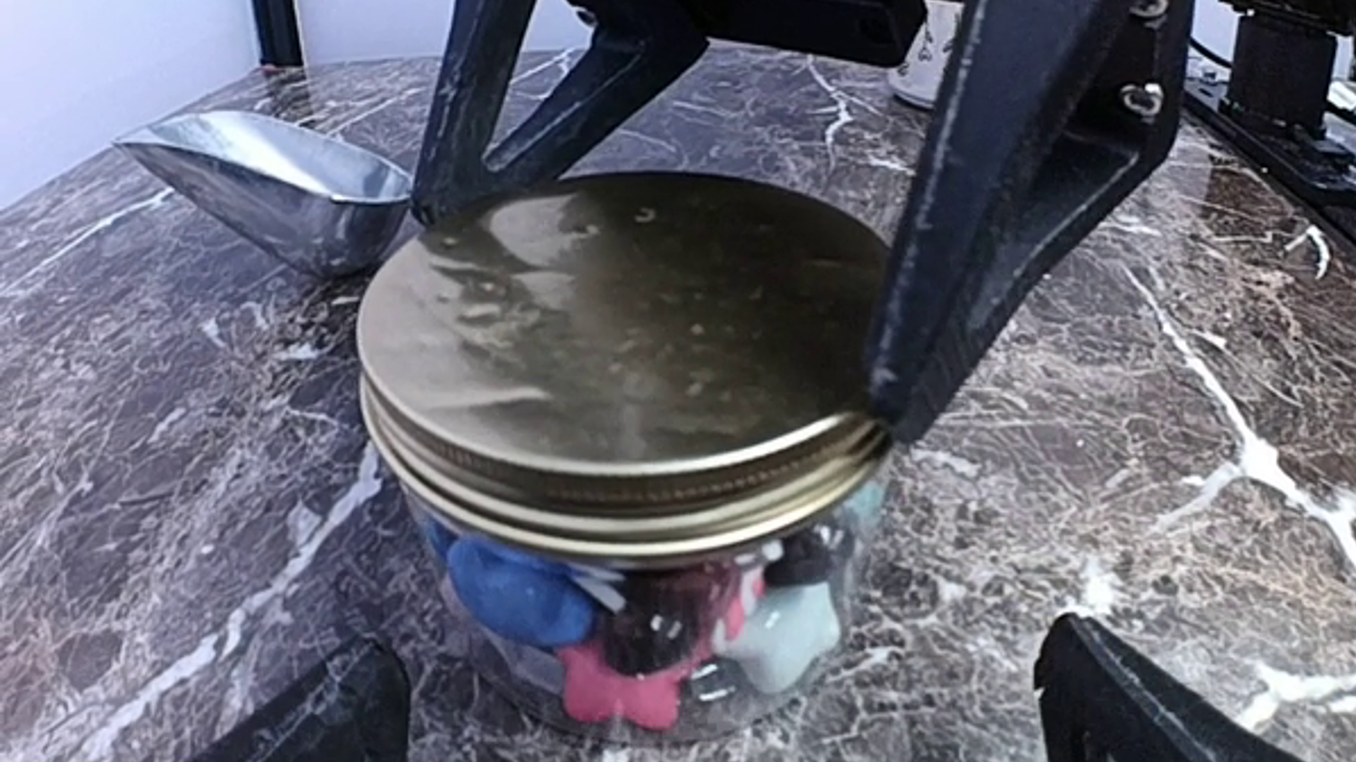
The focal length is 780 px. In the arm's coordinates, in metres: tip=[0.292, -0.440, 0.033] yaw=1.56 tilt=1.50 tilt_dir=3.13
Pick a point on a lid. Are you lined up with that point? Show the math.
Lid: pixel (613, 363)
Where the gripper would land, going straight down: (724, 684)
Offset right in the picture ≈ -0.012 m
Offset up in the picture ≈ 0.022 m
Picture right, in the arm's axes = (cos(yaw), sin(yaw)) = (cos(1.56), sin(1.56)) = (0.011, 1.000)
Picture up, in the arm's axes = (-sin(yaw), cos(yaw)) = (-1.000, 0.011)
Move = offset right · picture right + offset up · picture up = -0.012 · (0.011, 1.000) + 0.022 · (-1.000, 0.011) = (-0.022, -0.012) m
Target = tip + move = (0.292, -0.440) + (-0.022, -0.012) = (0.270, -0.452) m
Distance to move = √((-0.022)² + (-0.012)²) = 0.025 m
Lined up (within 0.02 m)? 0.025 ≥ 0.02, so no
